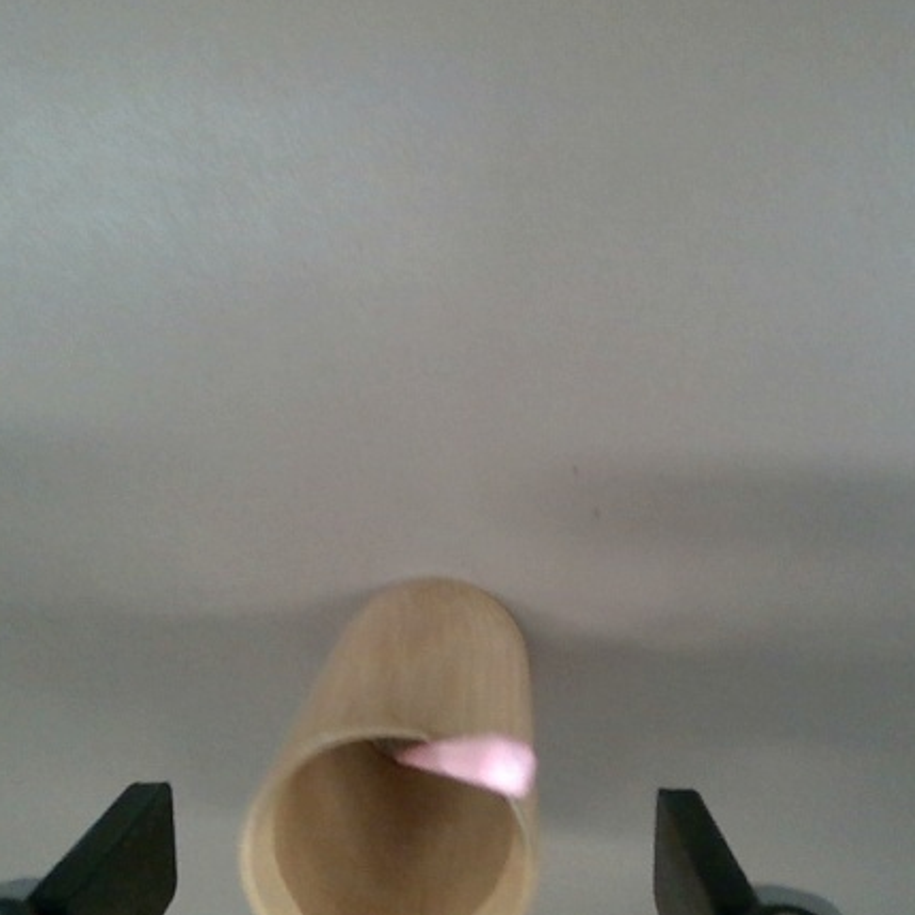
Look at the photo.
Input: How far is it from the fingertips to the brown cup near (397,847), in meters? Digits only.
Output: 0.128
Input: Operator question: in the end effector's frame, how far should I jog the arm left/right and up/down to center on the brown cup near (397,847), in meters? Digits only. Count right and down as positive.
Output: (-0.015, 0.068)
